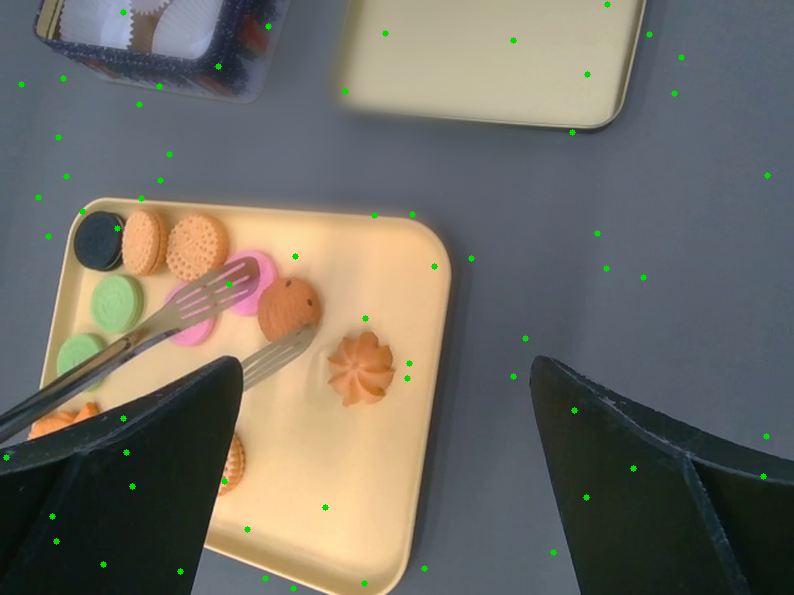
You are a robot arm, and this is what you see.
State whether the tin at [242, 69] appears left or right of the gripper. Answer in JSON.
{"estimate": "left"}

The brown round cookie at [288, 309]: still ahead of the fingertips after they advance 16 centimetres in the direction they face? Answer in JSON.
{"estimate": false}

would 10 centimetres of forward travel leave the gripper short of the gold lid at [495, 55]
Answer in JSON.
{"estimate": true}

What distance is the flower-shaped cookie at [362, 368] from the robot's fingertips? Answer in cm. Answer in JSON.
{"estimate_cm": 14.1}

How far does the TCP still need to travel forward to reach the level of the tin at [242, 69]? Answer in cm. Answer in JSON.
{"estimate_cm": 24.7}

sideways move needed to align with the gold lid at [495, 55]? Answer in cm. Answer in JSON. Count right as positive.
{"right_cm": 6.4}

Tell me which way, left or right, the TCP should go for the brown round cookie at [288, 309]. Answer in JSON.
{"estimate": "left"}

